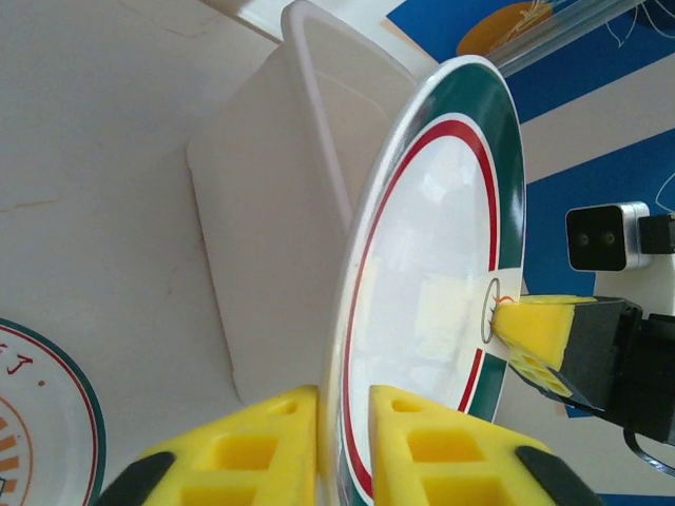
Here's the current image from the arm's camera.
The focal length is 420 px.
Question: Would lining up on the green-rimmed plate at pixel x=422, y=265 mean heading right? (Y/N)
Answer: Y.

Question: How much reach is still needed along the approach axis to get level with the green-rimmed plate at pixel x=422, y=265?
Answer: 7.3 centimetres.

